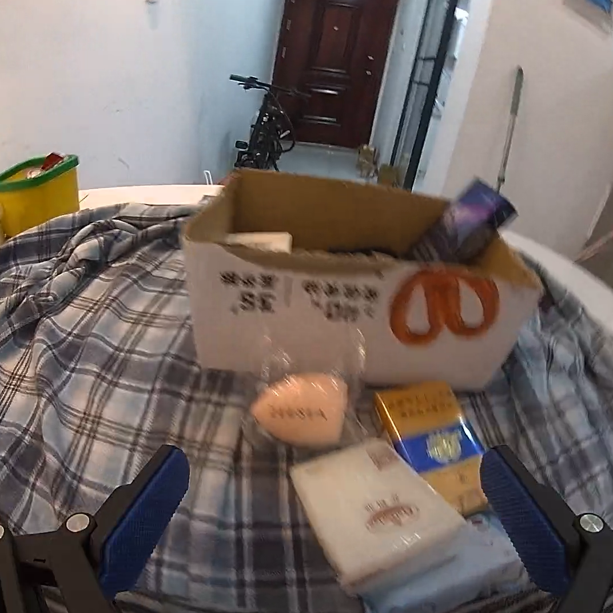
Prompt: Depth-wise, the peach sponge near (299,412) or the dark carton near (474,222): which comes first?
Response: the peach sponge

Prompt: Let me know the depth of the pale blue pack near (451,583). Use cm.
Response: approximately 11.6cm

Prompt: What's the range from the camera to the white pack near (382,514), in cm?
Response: approximately 13.4cm

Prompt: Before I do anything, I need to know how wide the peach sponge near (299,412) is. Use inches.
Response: approximately 2.0in

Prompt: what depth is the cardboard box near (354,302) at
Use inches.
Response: approximately 7.6in

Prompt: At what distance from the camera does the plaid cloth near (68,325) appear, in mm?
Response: approximately 231mm

